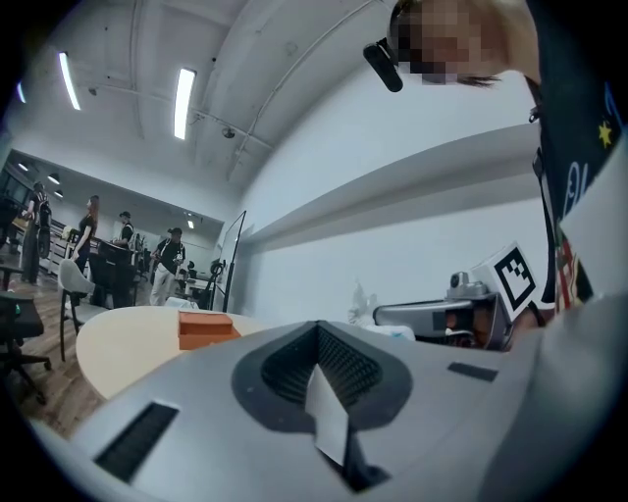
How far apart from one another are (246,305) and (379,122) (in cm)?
198.9

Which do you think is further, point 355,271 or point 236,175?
point 236,175

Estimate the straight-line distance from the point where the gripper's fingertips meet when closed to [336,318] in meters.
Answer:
0.624

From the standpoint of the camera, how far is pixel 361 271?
63.4 centimetres

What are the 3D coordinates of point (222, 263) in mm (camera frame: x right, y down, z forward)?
(-1187, 164, 1730)

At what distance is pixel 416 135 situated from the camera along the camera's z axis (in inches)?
15.07

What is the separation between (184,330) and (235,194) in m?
3.521

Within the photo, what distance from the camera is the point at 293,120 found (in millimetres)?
1649

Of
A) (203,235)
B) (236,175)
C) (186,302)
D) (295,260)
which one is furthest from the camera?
(203,235)

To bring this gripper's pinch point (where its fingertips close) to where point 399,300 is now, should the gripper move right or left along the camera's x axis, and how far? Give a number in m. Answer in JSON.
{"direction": "right", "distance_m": 0.301}

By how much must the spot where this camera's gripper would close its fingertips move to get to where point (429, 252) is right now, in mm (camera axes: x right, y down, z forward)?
(392, -47, 329)

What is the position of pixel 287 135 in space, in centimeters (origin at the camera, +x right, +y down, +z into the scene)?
(-35.6, -156.6, 170.0)

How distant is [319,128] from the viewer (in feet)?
3.377

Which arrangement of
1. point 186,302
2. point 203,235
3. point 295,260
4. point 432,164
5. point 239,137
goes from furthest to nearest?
point 203,235 > point 239,137 > point 186,302 > point 295,260 > point 432,164

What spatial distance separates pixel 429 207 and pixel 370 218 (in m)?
0.262

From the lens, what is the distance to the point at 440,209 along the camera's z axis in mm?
433

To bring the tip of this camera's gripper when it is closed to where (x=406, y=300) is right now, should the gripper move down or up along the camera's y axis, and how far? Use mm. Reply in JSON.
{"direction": "down", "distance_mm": 123}

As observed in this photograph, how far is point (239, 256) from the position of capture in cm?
237.3

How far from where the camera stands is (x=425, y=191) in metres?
0.484

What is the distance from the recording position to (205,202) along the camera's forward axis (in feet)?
9.011

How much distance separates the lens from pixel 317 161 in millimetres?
868

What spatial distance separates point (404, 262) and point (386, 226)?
175 mm

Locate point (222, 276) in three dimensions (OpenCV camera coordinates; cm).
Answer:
(-114.8, 31.8, 166.4)

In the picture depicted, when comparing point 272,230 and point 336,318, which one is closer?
point 336,318

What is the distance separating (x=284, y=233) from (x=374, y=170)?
95.1 centimetres

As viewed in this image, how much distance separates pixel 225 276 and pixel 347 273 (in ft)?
4.647

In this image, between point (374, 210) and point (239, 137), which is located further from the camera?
point (239, 137)
